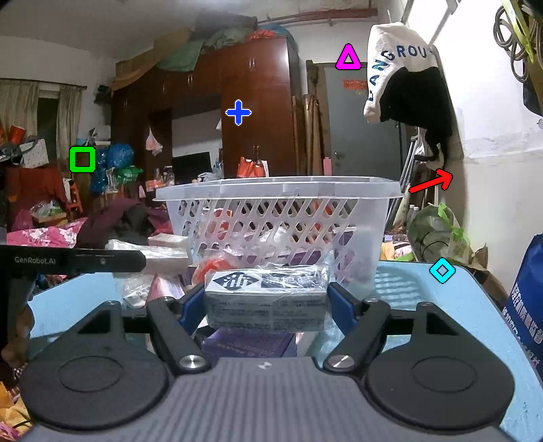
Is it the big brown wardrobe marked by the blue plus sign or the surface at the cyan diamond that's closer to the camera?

surface at the cyan diamond

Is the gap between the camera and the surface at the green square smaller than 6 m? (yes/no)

yes

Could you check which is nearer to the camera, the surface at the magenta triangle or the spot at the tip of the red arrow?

spot at the tip of the red arrow

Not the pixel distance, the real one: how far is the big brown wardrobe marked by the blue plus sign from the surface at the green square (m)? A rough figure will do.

2.3

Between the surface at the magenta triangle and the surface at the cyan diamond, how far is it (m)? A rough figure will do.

3.0

